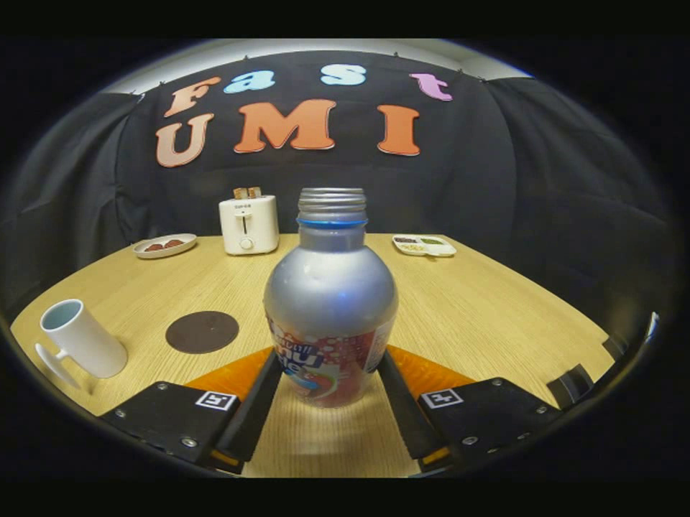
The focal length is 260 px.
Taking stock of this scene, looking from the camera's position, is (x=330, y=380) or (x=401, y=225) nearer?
(x=330, y=380)

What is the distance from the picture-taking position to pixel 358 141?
0.681 m

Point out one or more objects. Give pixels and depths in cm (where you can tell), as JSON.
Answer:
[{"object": "white toaster", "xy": [248, 224], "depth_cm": 46.5}, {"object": "silver bottle", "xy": [330, 301], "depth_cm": 9.3}, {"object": "dark round coaster", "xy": [202, 332], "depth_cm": 21.2}, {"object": "divided white dish", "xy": [424, 245], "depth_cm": 54.4}, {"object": "white cup", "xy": [83, 339]}, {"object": "wooden table", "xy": [489, 316], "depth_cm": 26.3}]

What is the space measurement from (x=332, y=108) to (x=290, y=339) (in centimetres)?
81.5

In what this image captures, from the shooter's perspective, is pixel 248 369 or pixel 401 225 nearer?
pixel 248 369

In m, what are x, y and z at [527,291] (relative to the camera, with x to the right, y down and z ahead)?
(0.316, 0.056, 0.345)

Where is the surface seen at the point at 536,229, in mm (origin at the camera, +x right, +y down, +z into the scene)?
(651, -146, 659)

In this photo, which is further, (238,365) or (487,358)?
(487,358)

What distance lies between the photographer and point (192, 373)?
0.151 meters

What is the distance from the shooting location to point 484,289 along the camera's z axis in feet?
1.138

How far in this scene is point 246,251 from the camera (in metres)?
0.476

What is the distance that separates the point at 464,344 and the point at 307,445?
17.9 cm

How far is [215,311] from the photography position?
25.7 centimetres

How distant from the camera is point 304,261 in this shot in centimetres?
10.0

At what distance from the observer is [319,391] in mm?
118

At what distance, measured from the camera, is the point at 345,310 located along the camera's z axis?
0.093 m

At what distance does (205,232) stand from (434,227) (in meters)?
0.750
